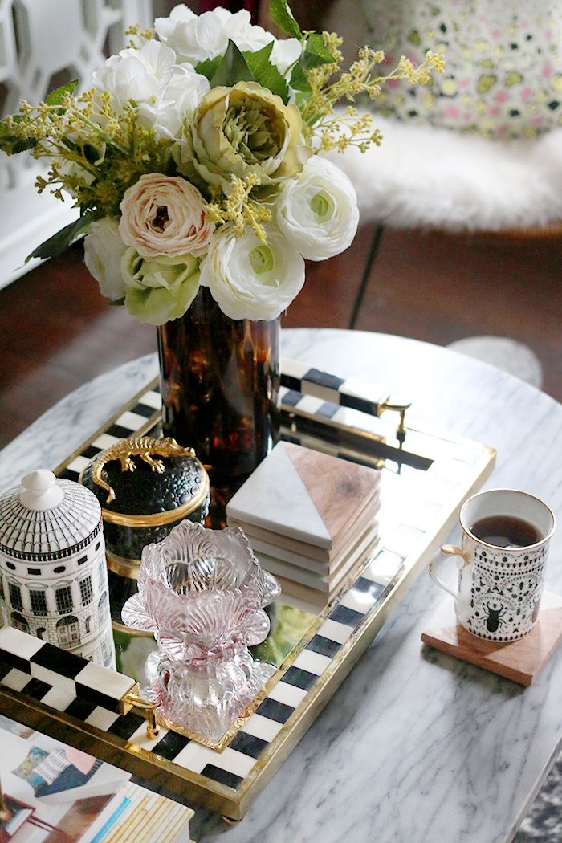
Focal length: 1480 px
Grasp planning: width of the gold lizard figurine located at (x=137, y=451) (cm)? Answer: 3.4 centimeters.
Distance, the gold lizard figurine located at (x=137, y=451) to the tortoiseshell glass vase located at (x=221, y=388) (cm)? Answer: 9.9 centimeters.
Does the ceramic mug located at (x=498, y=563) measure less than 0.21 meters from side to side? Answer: Yes.
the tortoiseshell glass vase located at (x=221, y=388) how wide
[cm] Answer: 10.9 centimeters.
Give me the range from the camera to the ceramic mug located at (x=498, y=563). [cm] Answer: 122.1 centimeters.
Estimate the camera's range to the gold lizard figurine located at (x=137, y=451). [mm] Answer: 1324 millimeters.
